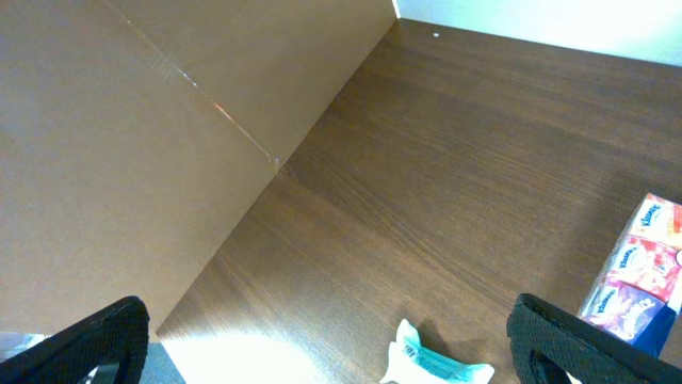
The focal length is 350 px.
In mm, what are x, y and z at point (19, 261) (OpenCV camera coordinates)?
(-414, 88, 440)

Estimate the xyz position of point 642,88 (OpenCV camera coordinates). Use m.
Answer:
(0.427, -0.149, 0.486)

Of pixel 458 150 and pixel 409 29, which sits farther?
pixel 409 29

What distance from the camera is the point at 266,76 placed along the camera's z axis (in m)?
0.585

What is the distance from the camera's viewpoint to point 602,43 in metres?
0.522

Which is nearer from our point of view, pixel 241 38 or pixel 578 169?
pixel 578 169

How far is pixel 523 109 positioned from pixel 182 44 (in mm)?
515

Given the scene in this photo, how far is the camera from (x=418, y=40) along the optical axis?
0.702m

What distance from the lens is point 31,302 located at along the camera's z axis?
47.0 cm

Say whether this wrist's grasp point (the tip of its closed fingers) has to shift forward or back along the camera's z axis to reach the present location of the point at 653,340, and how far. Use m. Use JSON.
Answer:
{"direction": "forward", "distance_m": 0.228}

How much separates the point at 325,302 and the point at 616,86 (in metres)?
0.536

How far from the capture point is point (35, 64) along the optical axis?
37.3 cm

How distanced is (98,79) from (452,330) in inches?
21.41

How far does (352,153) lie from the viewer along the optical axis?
641mm

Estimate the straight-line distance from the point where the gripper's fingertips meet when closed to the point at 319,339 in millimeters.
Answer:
457

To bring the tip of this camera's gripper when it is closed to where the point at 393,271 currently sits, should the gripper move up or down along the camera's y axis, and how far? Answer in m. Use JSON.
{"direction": "down", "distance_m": 0.082}

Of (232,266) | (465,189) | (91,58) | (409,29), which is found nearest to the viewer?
(91,58)

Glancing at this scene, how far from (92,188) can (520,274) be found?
0.580 meters

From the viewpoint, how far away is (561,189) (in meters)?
0.471

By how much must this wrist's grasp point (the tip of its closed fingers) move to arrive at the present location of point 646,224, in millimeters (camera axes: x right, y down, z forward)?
(325, 0, 269)

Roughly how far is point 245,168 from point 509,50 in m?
0.514

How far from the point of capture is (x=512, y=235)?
469 millimetres

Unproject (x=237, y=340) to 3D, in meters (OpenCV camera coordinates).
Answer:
(-0.172, 0.242, 0.565)

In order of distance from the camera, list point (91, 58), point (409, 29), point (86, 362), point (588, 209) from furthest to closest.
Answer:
1. point (409, 29)
2. point (588, 209)
3. point (91, 58)
4. point (86, 362)

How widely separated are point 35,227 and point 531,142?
2.262ft

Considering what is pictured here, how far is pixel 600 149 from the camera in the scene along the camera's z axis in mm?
472

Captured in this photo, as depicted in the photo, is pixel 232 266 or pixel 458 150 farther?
pixel 232 266
